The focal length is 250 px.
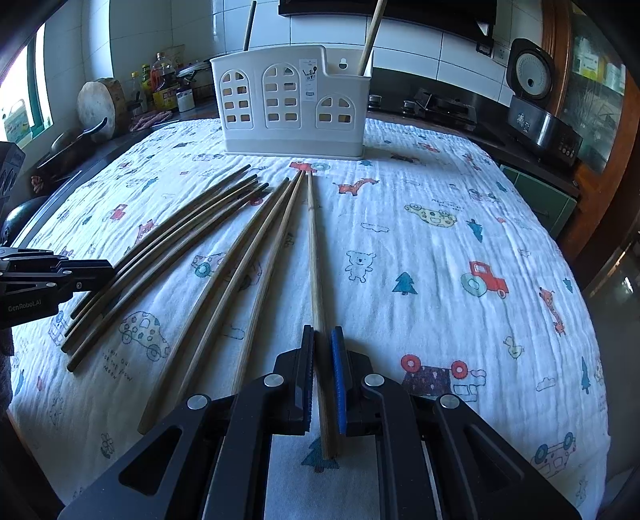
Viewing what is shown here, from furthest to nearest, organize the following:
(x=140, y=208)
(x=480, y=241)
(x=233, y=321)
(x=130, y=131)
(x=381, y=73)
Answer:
1. (x=381, y=73)
2. (x=130, y=131)
3. (x=140, y=208)
4. (x=480, y=241)
5. (x=233, y=321)

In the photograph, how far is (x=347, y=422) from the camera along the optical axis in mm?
64

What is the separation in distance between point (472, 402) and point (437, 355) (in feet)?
0.117

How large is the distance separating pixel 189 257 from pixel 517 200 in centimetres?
40.2

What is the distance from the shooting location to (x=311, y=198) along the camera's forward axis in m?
0.209

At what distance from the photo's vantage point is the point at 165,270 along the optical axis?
158 millimetres

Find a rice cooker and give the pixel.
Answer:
[532, 88]

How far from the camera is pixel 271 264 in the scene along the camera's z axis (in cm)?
15.9

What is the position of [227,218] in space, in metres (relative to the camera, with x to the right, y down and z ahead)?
(-0.077, -0.045, 0.194)

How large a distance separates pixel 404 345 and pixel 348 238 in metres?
0.088

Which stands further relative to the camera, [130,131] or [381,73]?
[381,73]

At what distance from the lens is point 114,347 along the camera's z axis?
0.115 meters

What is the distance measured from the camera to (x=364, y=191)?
22.3 cm

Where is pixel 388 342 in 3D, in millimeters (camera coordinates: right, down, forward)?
(38, 38, 127)

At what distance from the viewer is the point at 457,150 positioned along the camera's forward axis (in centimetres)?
35.0

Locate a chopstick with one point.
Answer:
(369,36)

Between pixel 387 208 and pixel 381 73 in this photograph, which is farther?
pixel 381 73

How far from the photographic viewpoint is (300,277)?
156 mm

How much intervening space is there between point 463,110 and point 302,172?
78.8cm
